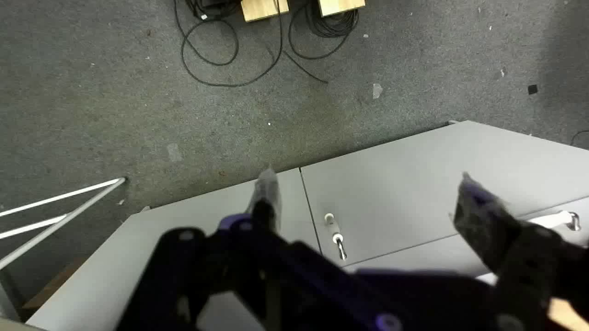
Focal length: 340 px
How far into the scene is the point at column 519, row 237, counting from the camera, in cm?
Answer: 11.4 cm
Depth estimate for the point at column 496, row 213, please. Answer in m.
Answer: 0.129 m
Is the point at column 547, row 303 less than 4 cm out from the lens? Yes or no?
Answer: no
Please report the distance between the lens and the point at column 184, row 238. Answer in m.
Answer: 0.107 m
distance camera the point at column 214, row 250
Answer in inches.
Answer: 4.4 in
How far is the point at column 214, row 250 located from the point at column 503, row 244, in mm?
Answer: 104 mm
